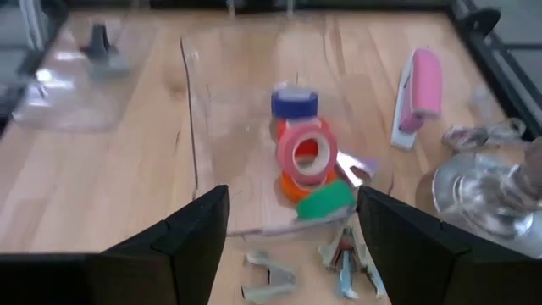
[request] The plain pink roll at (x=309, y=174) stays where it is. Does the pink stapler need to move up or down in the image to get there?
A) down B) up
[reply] A) down
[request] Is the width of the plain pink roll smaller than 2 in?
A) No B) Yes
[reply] A) No
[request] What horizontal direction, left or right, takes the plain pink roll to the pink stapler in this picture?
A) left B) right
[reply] B) right
